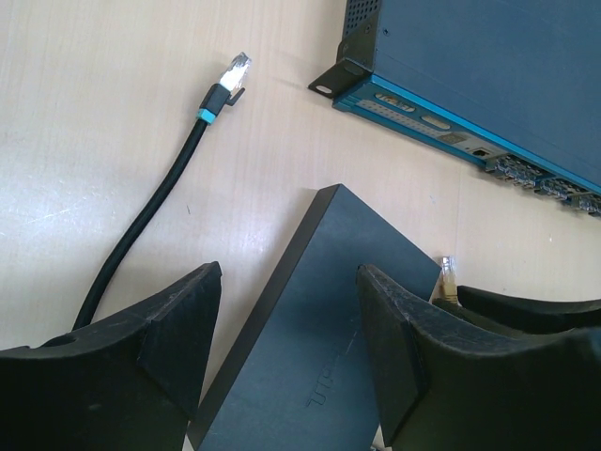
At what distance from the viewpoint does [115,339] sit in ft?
0.243

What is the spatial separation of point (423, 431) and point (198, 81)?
0.196 m

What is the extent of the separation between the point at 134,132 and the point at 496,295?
24.7 centimetres

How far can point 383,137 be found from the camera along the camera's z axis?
0.866 feet

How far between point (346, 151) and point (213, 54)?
0.331ft

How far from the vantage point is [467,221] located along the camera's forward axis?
0.989ft

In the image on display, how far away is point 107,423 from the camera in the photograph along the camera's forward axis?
0.067 m

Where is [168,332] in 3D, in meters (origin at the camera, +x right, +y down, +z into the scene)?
(-0.034, 0.026, 0.093)

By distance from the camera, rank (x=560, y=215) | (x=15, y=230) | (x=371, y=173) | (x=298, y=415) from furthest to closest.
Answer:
(x=560, y=215)
(x=371, y=173)
(x=298, y=415)
(x=15, y=230)

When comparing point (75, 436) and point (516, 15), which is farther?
point (516, 15)

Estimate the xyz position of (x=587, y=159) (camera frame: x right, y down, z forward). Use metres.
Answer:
(0.249, -0.063, 0.318)

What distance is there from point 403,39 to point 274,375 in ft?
0.675

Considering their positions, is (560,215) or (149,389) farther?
(560,215)

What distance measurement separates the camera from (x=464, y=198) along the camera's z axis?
0.990ft

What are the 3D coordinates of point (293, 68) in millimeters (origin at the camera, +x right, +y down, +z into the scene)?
(-6, -103, 231)

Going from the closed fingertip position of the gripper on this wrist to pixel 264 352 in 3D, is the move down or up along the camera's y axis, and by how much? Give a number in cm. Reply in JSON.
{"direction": "down", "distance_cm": 4.6}

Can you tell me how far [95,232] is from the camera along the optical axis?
17.5 cm

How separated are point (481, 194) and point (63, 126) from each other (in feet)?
0.986

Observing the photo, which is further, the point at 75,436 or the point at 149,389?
the point at 149,389

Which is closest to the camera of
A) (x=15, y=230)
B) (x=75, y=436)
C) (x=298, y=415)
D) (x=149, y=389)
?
(x=75, y=436)

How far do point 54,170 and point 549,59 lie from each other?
361 mm

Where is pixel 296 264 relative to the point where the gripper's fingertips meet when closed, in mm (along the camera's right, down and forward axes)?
(2, 2, 49)

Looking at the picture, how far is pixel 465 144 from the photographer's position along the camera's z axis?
27.9cm

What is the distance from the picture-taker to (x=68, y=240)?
169 mm

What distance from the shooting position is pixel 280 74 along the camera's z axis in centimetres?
22.7

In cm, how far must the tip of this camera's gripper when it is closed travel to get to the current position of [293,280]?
4.8

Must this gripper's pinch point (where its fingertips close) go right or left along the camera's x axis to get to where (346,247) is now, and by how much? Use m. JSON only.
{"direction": "right", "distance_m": 0.031}
